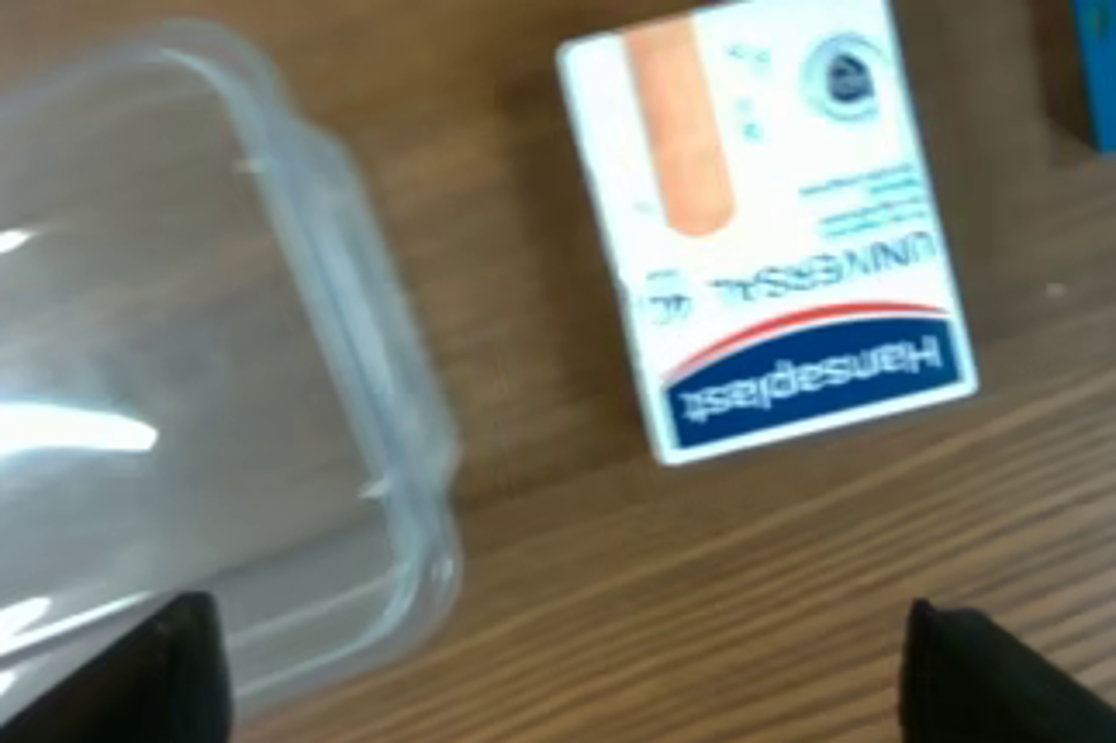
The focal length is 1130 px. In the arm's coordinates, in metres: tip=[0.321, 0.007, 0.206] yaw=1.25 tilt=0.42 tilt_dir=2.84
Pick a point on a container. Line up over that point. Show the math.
Container: pixel (63, 298)
Going straight down, the gripper lands at: (605, 356)
Offset right in the image: about -0.152 m
Offset up in the image: about 0.015 m
Image right, in the arm's axes = (cos(yaw), sin(yaw)) = (cos(1.25), sin(1.25)) = (0.315, 0.949)
Image up, in the arm's axes = (-sin(yaw), cos(yaw)) = (-0.949, 0.315)
Move = offset right * image right + offset up * image up = -0.152 * (0.315, 0.949) + 0.015 * (-0.949, 0.315) = (-0.062, -0.140) m
Goal = tip + move = (0.321, 0.007) + (-0.062, -0.140) = (0.259, -0.133) m
Distance to move = sqrt((-0.062)^2 + (-0.140)^2) = 0.153 m
Lined up to begin with (within 0.02 m)? 0.153 >= 0.02, so no
